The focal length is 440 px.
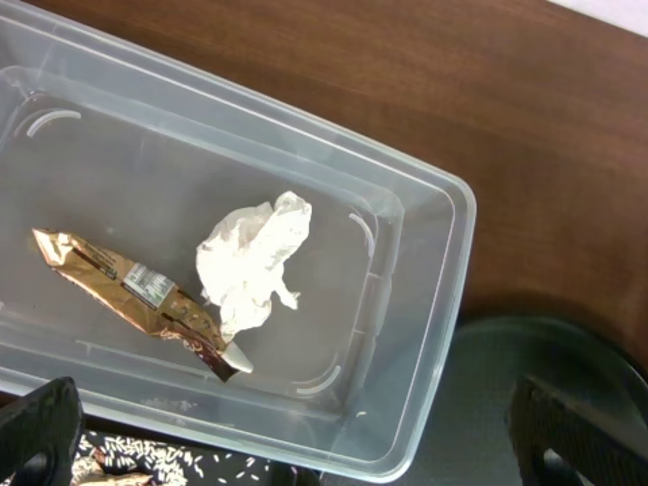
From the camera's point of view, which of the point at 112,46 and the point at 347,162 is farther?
the point at 347,162

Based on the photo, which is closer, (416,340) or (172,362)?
(416,340)

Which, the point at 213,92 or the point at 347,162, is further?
the point at 347,162

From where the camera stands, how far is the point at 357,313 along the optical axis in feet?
1.18

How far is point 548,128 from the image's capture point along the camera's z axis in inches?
16.97

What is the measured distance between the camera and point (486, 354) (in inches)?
15.27

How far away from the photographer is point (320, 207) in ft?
1.17

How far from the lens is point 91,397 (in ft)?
0.72

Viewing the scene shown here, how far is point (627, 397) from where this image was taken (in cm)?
42.1

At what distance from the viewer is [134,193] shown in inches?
12.56

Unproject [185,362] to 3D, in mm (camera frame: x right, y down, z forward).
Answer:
(-102, 88, 317)

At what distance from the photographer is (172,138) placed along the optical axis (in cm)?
32.9

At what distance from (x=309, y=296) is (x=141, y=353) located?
0.13 m

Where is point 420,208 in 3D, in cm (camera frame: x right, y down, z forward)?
(7.0, -2.5, 32.5)

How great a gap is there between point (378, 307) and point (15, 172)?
0.29 metres

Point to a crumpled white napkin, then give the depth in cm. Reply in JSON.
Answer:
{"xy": [250, 263], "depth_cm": 29.7}

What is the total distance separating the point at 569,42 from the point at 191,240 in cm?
41.5

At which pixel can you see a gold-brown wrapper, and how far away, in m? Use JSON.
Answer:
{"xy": [128, 286], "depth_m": 0.287}

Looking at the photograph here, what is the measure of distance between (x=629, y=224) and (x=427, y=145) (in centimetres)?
22.7

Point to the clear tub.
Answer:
[432,336]
